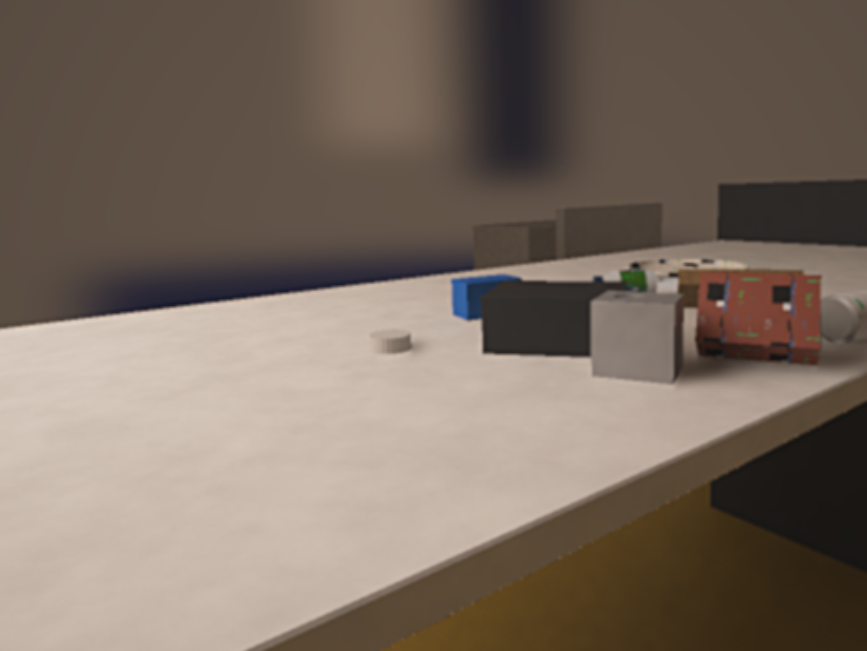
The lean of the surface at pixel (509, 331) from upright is 0°.
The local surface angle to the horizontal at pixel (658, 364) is 90°.
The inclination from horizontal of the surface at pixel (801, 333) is 56°.
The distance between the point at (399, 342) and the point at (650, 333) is 27.8cm.
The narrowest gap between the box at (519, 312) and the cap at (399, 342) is 8.7cm.
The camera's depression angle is 12°.
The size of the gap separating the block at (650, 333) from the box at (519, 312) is 0.6cm.
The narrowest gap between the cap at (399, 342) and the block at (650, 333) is 21.8cm.
